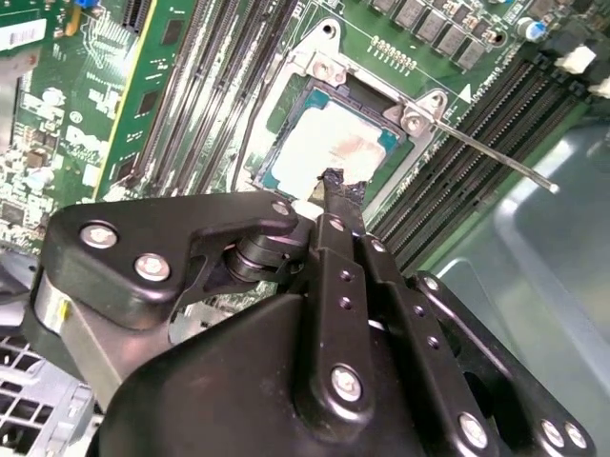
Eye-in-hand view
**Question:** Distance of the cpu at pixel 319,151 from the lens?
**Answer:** 0.173 metres.

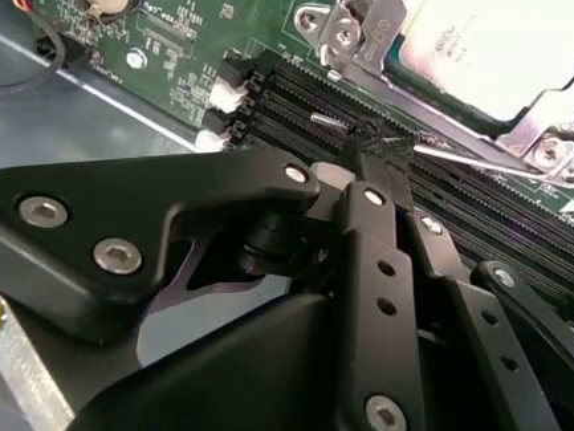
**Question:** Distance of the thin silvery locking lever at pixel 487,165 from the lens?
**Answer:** 0.164 metres.

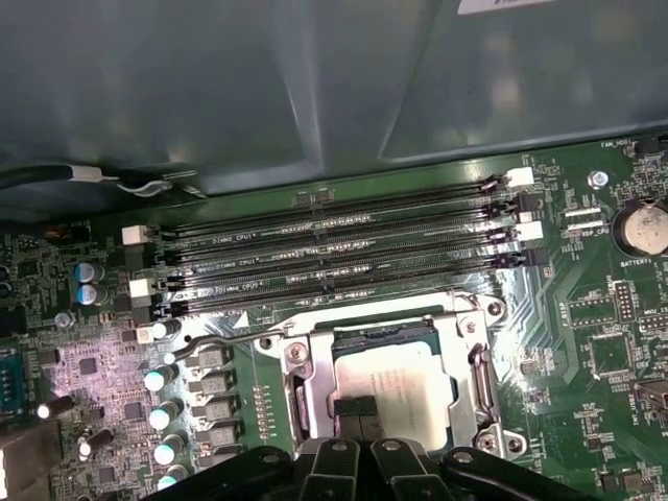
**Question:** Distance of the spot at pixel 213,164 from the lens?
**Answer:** 0.148 metres.

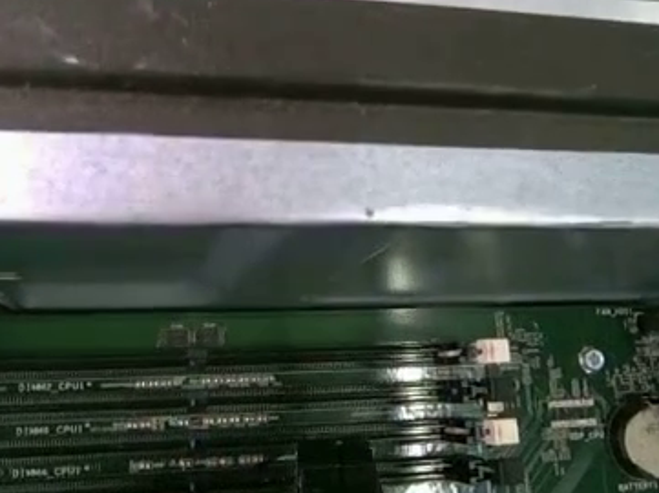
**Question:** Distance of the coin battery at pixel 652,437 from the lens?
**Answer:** 0.218 metres.

